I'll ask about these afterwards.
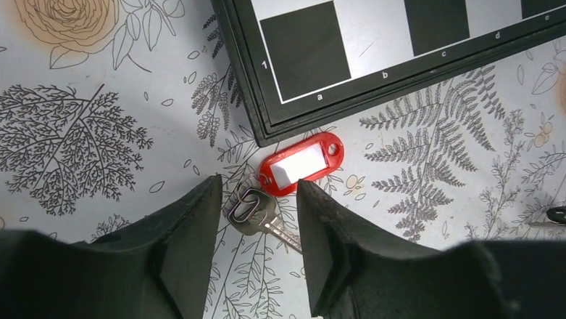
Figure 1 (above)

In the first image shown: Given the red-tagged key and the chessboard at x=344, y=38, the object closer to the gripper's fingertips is the red-tagged key.
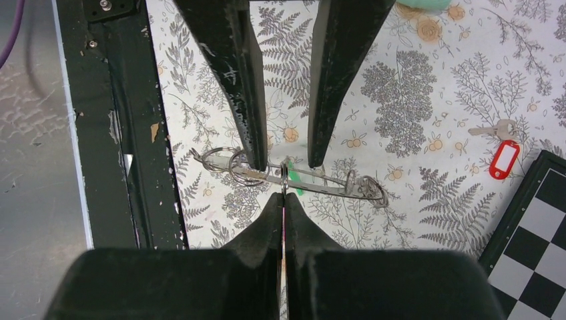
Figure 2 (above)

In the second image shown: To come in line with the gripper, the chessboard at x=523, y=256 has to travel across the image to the left.
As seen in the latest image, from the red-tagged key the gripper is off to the left.
